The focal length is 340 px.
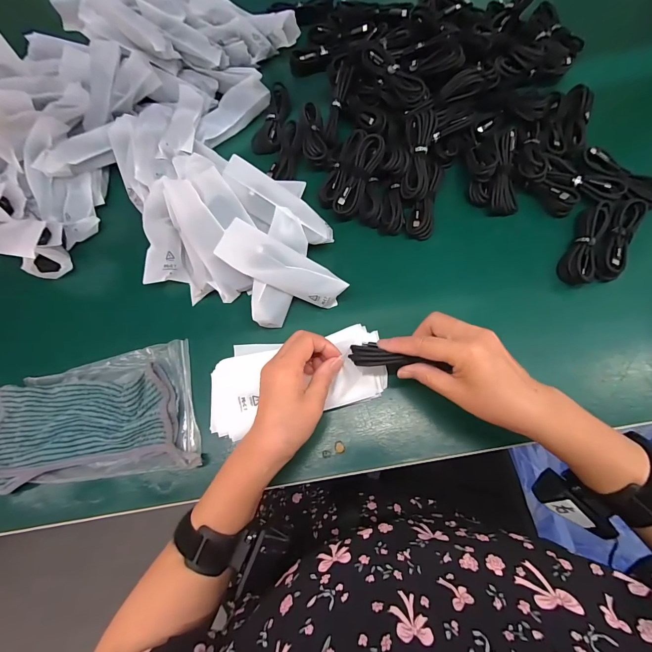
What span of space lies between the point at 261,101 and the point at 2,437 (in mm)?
555

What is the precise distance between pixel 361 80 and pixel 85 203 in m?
0.430

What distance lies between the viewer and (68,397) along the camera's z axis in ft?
1.321

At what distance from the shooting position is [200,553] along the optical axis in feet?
0.923

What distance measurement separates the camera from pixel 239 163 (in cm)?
41.1

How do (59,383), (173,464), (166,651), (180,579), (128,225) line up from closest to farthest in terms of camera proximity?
(166,651) → (180,579) → (173,464) → (59,383) → (128,225)

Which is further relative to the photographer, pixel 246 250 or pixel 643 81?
pixel 643 81

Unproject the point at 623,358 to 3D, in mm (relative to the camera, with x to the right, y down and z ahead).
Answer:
(342, 37, 390)

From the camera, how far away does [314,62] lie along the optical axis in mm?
533

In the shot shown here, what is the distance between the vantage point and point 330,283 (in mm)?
393

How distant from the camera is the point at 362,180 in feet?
1.460

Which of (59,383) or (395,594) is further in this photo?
(59,383)

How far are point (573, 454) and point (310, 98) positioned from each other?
598 millimetres

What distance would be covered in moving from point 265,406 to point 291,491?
168 millimetres

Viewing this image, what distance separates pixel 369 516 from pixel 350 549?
122 millimetres

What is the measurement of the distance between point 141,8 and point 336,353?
60.1 cm

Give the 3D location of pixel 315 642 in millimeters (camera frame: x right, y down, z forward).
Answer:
(-6, 181, 194)

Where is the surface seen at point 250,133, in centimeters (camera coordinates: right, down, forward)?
(-11.5, -29.4, 51.7)

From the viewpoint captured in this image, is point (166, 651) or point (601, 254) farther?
point (601, 254)

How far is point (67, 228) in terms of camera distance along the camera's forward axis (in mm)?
457

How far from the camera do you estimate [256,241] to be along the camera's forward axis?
1.301 ft

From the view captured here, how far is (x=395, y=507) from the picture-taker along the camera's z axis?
0.364 m

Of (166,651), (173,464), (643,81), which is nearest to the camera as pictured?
(166,651)
